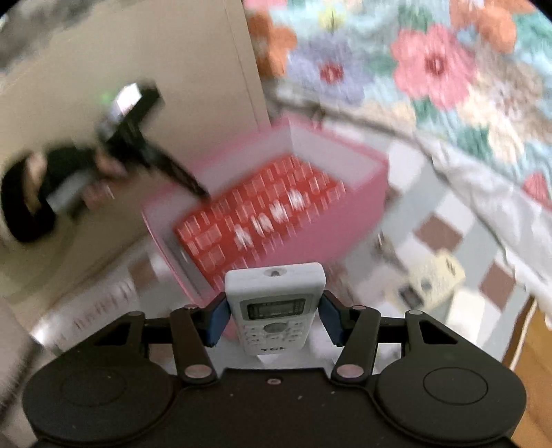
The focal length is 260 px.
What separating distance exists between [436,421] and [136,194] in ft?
1.576

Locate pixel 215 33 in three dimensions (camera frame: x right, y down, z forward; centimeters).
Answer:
(-9.9, -33.8, 31.1)

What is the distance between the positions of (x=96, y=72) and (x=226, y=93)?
9.26 inches

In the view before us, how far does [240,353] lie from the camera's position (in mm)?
289

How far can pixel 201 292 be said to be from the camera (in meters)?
0.339

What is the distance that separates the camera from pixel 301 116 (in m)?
0.528

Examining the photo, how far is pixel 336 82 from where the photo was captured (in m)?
0.395

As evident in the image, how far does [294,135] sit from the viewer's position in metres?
0.420

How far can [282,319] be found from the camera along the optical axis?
5.20 inches

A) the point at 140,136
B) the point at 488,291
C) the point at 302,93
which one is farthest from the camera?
the point at 302,93

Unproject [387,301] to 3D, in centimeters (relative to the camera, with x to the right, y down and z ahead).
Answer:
(12.9, 7.3, 26.9)

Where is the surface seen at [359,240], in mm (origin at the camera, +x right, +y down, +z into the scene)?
(121, 3, 357)

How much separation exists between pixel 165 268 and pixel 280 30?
47.7 centimetres

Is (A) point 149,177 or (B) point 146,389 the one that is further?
(A) point 149,177

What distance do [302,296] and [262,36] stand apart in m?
0.497

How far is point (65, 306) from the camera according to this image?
1.219ft

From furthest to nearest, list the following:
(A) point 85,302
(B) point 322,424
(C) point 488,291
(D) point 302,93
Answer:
1. (D) point 302,93
2. (A) point 85,302
3. (C) point 488,291
4. (B) point 322,424

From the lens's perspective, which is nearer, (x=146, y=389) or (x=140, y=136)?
(x=146, y=389)

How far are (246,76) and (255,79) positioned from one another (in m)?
0.020

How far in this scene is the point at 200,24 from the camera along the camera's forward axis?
288mm

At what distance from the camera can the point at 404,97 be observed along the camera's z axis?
0.344m

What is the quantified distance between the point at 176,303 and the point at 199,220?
0.423 ft

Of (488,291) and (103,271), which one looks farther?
(103,271)
